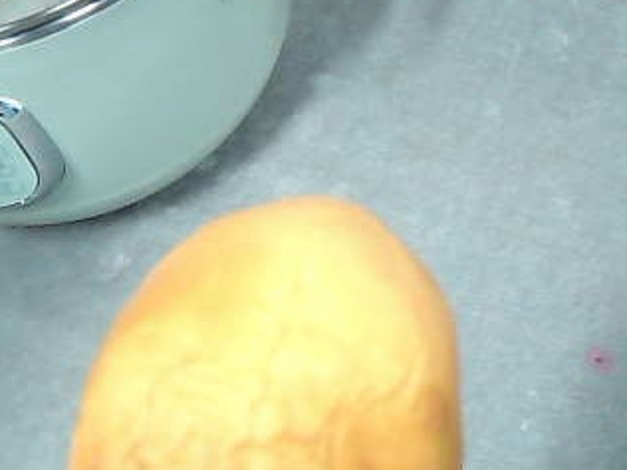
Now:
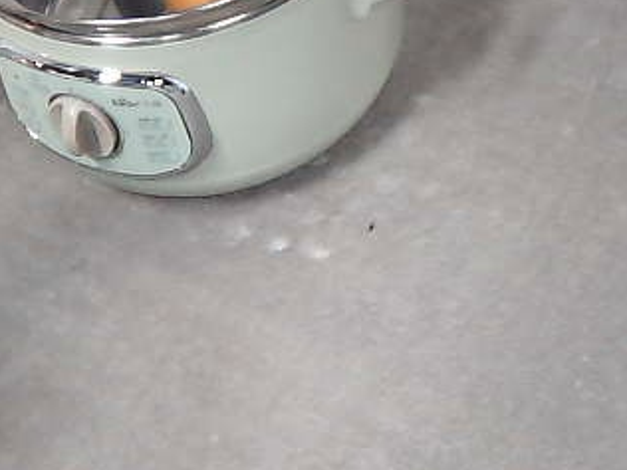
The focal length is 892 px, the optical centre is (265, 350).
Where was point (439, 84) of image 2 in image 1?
[340, 59]
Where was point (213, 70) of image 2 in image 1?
[55, 79]
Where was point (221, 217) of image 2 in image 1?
[92, 242]
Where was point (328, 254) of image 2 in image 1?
hidden
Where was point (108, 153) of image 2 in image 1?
out of view
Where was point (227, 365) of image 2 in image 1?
hidden
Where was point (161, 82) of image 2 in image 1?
out of view
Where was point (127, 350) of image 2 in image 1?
out of view
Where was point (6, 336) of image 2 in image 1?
out of view
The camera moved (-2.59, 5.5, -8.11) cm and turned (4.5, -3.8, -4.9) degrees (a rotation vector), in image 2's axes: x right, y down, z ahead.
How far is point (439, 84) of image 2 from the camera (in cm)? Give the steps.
Same point in image 1: (340, 59)
Lens distortion: small
Without the rotation = (340, 59) rotated by (-4.5, 3.8, 4.9) degrees = (419, 142)
Disparity in y = 142 - 84 = 58 px
Pixels from centre = 142 - 350 = -208 px
Depth = (focal length * move down - pixels from centre * move ahead) / disparity = (892 * 5.5 - (-208) * (-8.11)) / 58 = (4906 - 1686.88) / 58 = 3219.12 / 58 = 55.5 cm
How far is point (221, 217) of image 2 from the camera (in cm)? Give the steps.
Same point in image 1: (92, 242)
Lens distortion: small
Without the rotation = (92, 242) rotated by (-4.5, 3.8, 4.9) degrees = (160, 302)
Disparity in y = 302 - 217 = 85 px
Pixels from centre = 302 - 350 = -48 px
Depth = (focal length * move down - pixels from centre * move ahead) / disparity = (892 * 5.5 - (-48) * (-8.11)) / 85 = (4906 - 389.28) / 85 = 4516.72 / 85 = 53.1 cm
